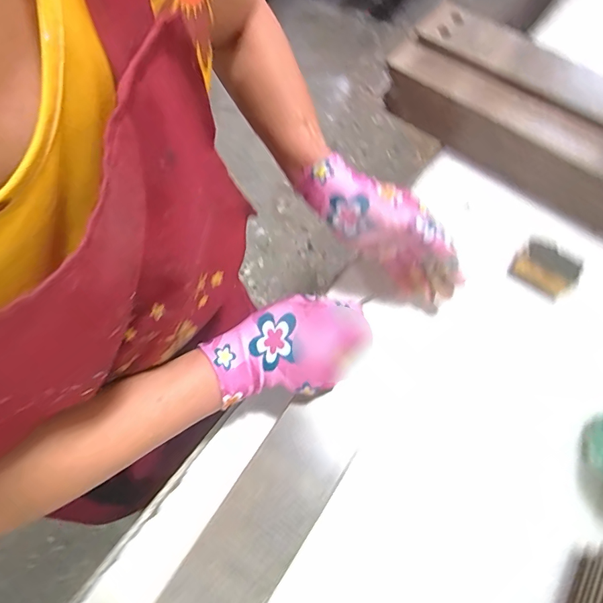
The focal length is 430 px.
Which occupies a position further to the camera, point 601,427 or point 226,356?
point 601,427

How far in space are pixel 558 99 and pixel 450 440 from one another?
16.26 inches

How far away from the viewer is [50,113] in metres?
0.146

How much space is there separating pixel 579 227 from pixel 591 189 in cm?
6.1

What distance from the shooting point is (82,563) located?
1126 millimetres

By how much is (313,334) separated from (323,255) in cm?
117.9

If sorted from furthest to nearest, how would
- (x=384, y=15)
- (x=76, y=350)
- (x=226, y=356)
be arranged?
1. (x=384, y=15)
2. (x=226, y=356)
3. (x=76, y=350)

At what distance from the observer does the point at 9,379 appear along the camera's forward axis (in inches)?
7.60

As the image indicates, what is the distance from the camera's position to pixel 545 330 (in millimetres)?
492

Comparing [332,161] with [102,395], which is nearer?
[102,395]

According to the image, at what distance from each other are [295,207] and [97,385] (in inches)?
54.68

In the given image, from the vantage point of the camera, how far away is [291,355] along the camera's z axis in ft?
1.139

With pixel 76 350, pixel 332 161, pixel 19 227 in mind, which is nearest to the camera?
pixel 19 227

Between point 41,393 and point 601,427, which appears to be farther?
point 601,427

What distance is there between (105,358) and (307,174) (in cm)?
24.8

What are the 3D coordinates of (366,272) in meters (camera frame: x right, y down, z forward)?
(0.074, -0.033, 0.487)

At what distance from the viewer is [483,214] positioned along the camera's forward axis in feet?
1.729

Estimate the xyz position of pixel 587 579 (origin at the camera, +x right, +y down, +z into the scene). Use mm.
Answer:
(242, 235, 361)

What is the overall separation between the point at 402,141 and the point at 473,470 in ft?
4.913

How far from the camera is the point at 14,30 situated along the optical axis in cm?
14.6

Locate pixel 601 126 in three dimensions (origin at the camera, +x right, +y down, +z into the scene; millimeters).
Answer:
(334, -194, 473)

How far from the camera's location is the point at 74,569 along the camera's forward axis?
43.96 inches

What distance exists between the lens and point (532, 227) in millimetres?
492
